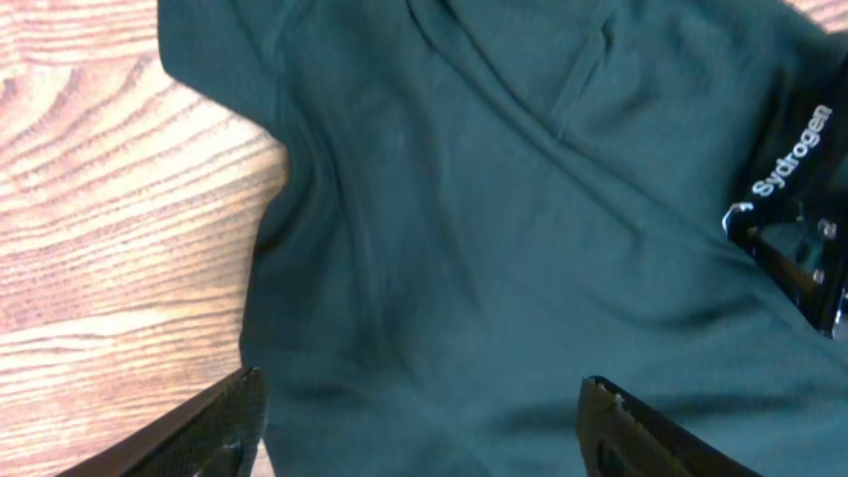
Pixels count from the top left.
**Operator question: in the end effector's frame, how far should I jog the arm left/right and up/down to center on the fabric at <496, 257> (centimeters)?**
Right by 4.1 centimeters and down by 4.5 centimeters

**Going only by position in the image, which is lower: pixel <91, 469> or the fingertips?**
Pixel <91, 469>

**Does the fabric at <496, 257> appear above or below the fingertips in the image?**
Above

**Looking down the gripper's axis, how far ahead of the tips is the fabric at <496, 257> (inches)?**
5.7 inches

